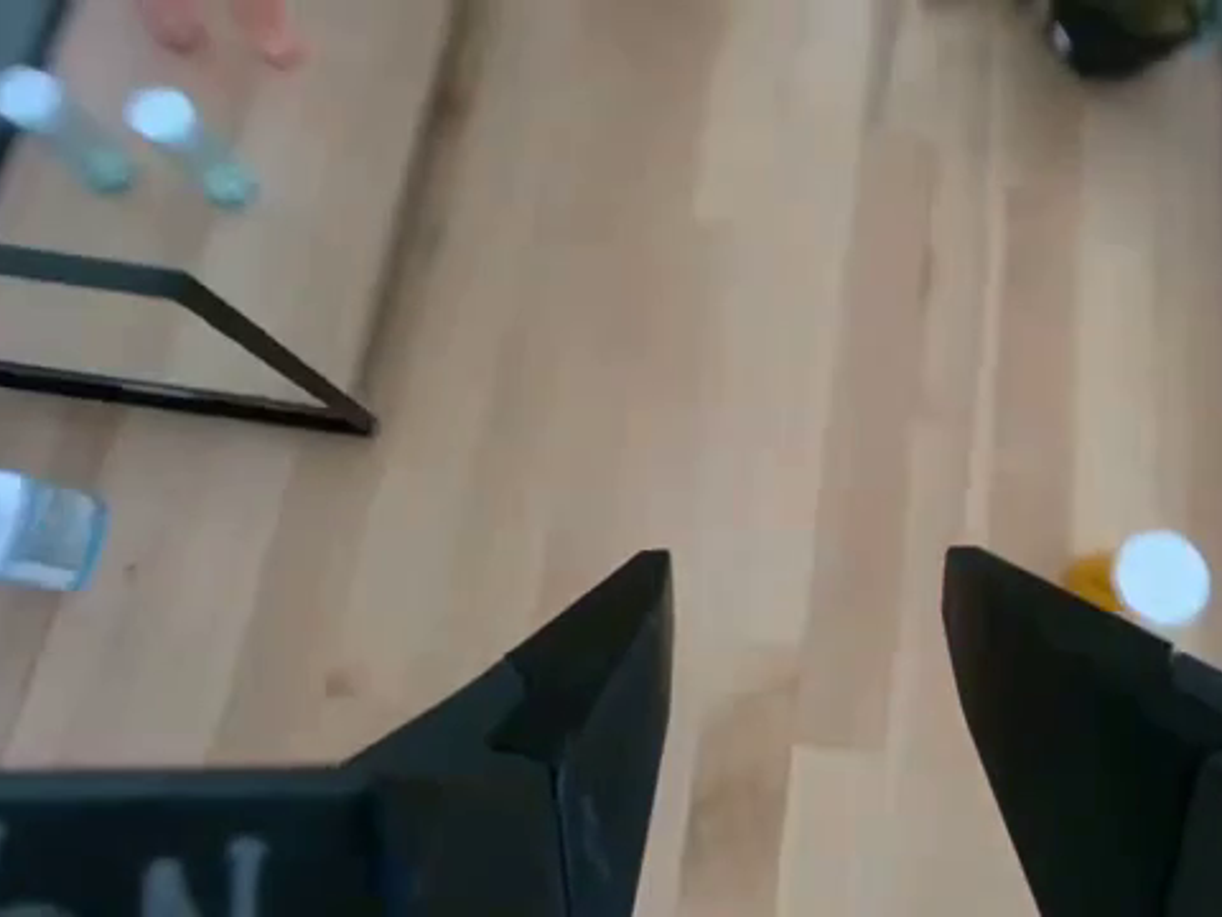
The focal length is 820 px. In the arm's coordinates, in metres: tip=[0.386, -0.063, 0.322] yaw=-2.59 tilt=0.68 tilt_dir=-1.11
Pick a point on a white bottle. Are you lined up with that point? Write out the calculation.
White bottle: at (11, 531)
Where the gripper would land if lowered vertically: (709, 689)
Gap right in the image ≈ -0.312 m
Gap up in the image ≈ 0.063 m
Image right, in the arm's axes = (cos(yaw), sin(yaw)) = (cos(-2.59), sin(-2.59)) = (-0.852, -0.524)
Image up, in the arm's axes = (-sin(yaw), cos(yaw)) = (0.524, -0.852)
Move = gap right * image right + gap up * image up = -0.312 * (-0.852, -0.524) + 0.063 * (0.524, -0.852) = (0.299, 0.110) m
New position = tip + move = (0.386, -0.063) + (0.299, 0.110) = (0.685, 0.047) m
Length of the move = sqrt(0.299^2 + 0.110^2) = 0.319 m
Lined up (within 0.02 m)? 0.319 >= 0.02, so no
